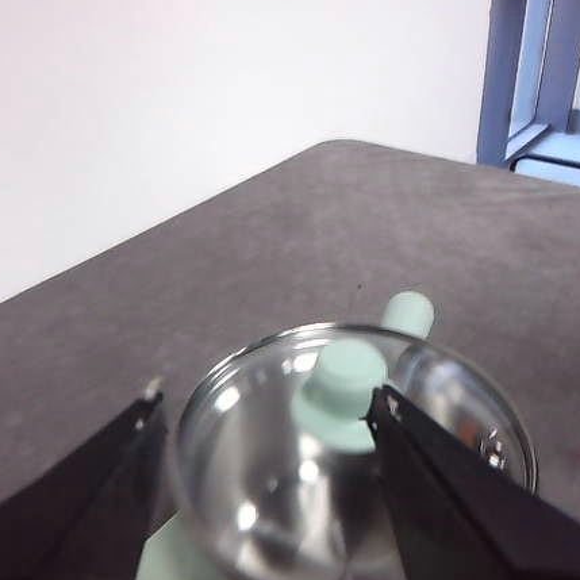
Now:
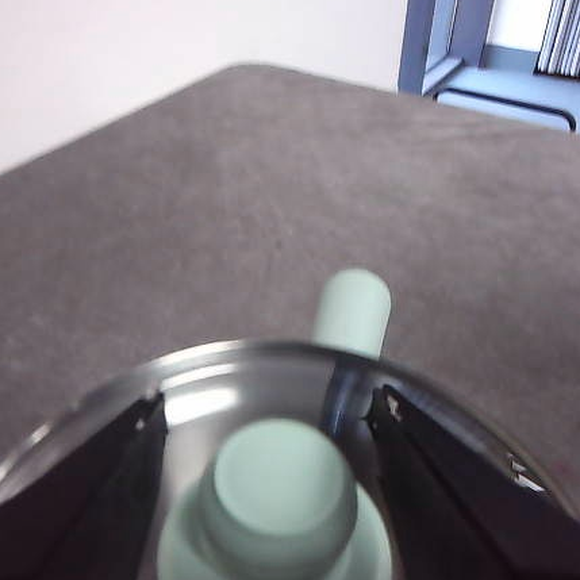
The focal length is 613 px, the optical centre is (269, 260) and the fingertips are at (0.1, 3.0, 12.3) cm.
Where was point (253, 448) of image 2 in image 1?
[342, 348]
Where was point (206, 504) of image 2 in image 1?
[317, 374]
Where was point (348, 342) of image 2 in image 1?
[400, 329]
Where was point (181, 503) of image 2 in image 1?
[302, 384]
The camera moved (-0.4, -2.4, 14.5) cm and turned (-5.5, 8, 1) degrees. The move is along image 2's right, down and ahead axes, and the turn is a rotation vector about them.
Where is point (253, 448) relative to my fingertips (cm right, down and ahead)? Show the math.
Same point in image 1: (342, 348)
Lens distortion: small
Without the rotation = (342, 348) rotated by (5.5, -8, -1) degrees = (257, 288)
Disparity in y = 288 − 448 = -160 px
Pixels from centre = 288 − 260 = 28 px
Depth = (focal length × move down − pixels from centre × move ahead) ÷ disparity = (613 × (-2.4) − 28 × 14.5) ÷ (-160) = (-1471.2 − 406) ÷ (-160) = -1877.2 ÷ (-160) = 11.7 cm
Right of the camera = (x − centre x) × depth ÷ focal length = (253 − 269) × 11.7 ÷ 613 = -0.3 cm
Down from the camera = (y − centre y) × depth ÷ focal length = (448 − 260) × 11.7 ÷ 613 = 3.6 cm
Offset = (right, down, depth) − fingertips = (-0.3, 3.6, 11.7) − (0.1, 3.0, 12.3) = (-0.4, 0.6, -0.6) cm
Would closing now pinch that exact spot? yes
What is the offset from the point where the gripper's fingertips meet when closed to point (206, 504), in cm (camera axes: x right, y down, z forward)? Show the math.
Same point in image 1: (317, 374)
Lens distortion: small
Without the rotation = (317, 374) rotated by (5.5, -8, -1) degrees = (233, 314)
Disparity in y = 314 − 504 = -190 px
Pixels from centre = 314 − 260 = 54 px
Depth = (focal length × move down − pixels from centre × move ahead) ÷ disparity = (613 × (-2.4) − 54 × 14.5) ÷ (-190) = (-1471.2 − 783) ÷ (-190) = -2254.2 ÷ (-190) = 11.9 cm
Right of the camera = (x − centre x) × depth ÷ focal length = (206 − 269) × 11.9 ÷ 613 = -1.2 cm
Down from the camera = (y − centre y) × depth ÷ focal length = (504 − 260) × 11.9 ÷ 613 = 4.7 cm
Offset = (right, down, depth) − fingertips = (-1.2, 4.7, 11.9) − (0.1, 3.0, 12.3) = (-1.3, 1.7, -0.4) cm
Would closing now pinch that exact spot? maybe
